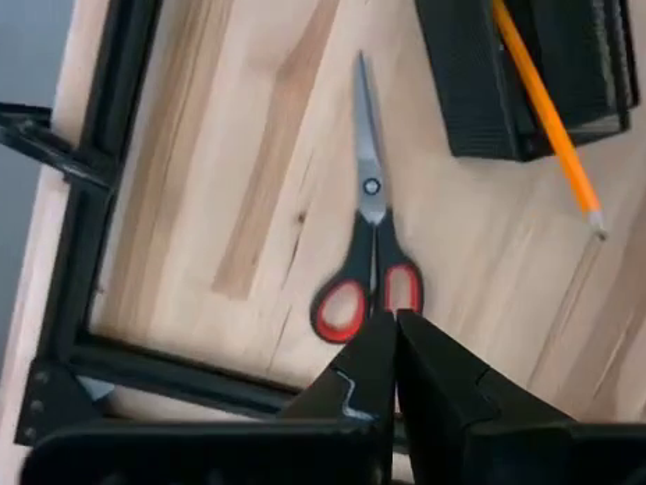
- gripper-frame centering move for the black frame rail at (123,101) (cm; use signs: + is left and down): (+14, -5)
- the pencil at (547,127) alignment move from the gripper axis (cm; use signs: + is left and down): (-8, -4)
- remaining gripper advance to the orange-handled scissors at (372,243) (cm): 18
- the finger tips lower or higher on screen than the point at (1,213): lower
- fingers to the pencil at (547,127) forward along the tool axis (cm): 12
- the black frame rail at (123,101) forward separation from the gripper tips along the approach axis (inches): 6
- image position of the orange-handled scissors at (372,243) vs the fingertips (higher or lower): higher
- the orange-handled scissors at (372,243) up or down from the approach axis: down
